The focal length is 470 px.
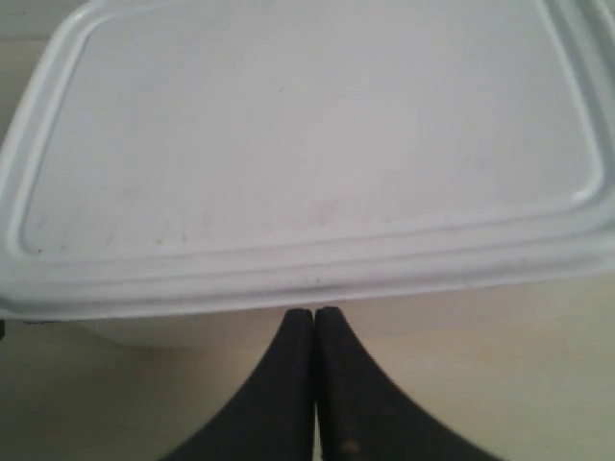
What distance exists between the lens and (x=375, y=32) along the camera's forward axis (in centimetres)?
15.9

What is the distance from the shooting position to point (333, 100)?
0.147 meters

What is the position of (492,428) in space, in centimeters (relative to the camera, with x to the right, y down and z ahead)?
(5.7, 6.6, 14.6)

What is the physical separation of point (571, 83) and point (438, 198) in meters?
0.052

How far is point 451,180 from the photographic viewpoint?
125 mm

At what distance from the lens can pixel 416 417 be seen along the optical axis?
71 mm

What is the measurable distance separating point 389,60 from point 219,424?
12.0cm

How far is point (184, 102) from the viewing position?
0.530 feet

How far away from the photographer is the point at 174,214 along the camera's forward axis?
139mm

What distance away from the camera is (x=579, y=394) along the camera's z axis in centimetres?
14.5

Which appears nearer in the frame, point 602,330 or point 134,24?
point 602,330

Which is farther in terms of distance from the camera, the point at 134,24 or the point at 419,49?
the point at 134,24

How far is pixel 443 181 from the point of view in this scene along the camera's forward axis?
0.126 metres

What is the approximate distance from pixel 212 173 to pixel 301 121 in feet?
0.103

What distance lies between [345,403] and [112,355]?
0.140m

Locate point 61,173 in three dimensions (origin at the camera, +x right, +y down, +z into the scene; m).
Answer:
(-0.081, -0.012, 0.158)

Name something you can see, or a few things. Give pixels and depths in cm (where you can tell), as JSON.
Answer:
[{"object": "lid", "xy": [289, 279]}, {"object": "container", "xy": [307, 145], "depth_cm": 14.1}]
